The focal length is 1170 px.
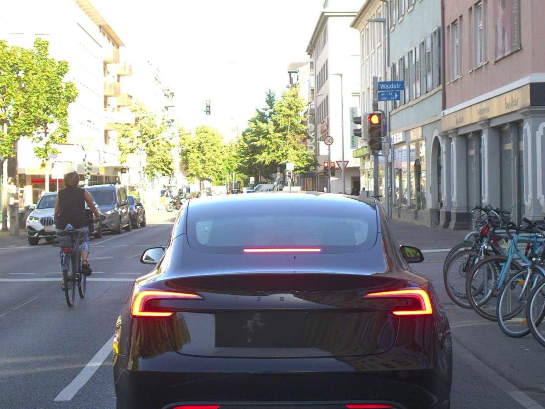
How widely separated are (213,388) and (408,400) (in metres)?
0.97

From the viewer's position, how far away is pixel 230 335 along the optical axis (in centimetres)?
577

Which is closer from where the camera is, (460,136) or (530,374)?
(530,374)

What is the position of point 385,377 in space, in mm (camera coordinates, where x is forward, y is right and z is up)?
(5755, 556, -846)

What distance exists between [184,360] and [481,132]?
3021cm

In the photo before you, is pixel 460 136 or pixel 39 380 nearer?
pixel 39 380

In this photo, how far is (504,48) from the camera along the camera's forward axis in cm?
3147

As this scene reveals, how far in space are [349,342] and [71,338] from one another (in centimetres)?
658

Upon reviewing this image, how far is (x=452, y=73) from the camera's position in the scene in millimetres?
39731

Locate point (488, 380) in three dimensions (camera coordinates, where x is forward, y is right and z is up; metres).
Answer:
(9.09, 1.68, -1.36)

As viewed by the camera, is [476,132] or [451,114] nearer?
[476,132]

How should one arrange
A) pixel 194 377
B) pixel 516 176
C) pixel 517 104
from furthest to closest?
pixel 516 176, pixel 517 104, pixel 194 377

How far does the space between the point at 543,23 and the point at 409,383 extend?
22.8m

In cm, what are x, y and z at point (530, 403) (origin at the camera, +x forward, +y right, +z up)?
(806, 178, -136)

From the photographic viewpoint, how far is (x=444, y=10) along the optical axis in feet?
137

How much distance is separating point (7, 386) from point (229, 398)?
143 inches

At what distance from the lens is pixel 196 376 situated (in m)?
5.70

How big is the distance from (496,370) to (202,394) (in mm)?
4580

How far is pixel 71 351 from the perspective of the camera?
10.7 metres

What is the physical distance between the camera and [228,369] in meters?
5.67

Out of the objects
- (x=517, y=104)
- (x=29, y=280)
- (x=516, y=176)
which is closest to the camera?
(x=29, y=280)

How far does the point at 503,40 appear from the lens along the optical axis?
31.6 meters

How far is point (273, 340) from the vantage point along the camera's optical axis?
18.9ft
